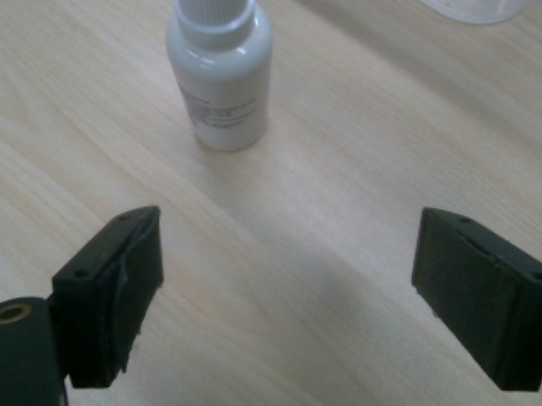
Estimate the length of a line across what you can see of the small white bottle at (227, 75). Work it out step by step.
True span ≈ 2.7 cm
Edge pixels: (175, 75), (268, 75)
Span in the image = 268 − 175 = 93 px
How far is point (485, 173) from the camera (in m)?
0.145
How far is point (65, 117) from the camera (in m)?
0.152
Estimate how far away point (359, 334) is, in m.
0.131
